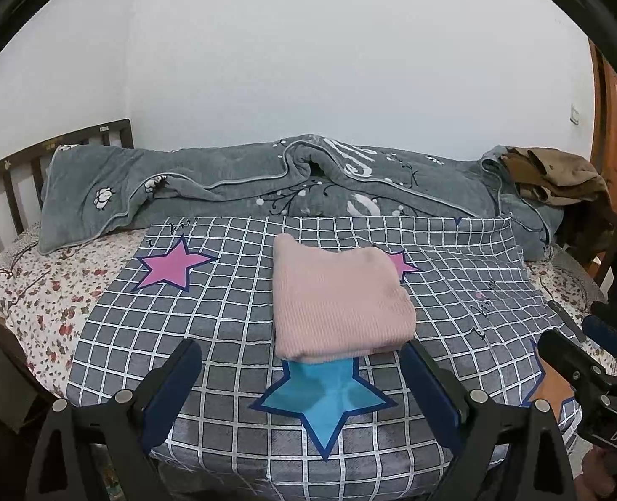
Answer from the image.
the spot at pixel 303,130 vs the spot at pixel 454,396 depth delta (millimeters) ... 898
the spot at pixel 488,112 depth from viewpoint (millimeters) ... 829
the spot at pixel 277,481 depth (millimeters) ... 203
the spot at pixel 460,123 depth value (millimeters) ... 870
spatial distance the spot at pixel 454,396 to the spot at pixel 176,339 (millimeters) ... 356
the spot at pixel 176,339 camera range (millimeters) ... 319
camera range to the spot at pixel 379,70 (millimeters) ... 816
